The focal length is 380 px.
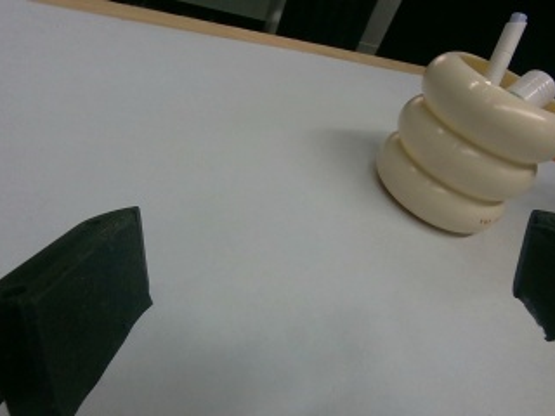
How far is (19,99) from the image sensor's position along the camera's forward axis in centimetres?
22.1

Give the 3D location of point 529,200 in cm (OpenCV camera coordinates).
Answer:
(25.3, -0.8, 36.3)

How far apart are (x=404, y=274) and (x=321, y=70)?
0.292 meters

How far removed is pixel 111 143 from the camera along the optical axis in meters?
0.219

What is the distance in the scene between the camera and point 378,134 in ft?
1.158

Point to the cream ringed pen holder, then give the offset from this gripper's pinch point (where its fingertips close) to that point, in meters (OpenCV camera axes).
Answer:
(470, 144), offset (0.105, -0.047, 0.114)

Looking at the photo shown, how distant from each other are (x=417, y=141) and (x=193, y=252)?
162 mm

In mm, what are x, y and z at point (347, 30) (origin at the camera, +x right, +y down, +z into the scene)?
(495, -1251, 2621)

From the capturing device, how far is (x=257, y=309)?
169 millimetres

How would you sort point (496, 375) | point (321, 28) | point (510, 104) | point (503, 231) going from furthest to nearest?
point (321, 28) > point (503, 231) > point (510, 104) > point (496, 375)

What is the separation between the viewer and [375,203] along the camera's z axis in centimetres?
26.3

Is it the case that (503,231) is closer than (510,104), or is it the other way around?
(510,104)

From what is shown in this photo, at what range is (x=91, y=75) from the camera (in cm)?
26.3

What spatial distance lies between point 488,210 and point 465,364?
0.112 m

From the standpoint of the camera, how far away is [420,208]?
25.5 cm

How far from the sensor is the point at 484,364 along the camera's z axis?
18.8cm

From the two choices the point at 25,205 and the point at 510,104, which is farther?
the point at 510,104

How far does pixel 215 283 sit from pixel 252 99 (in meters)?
0.191
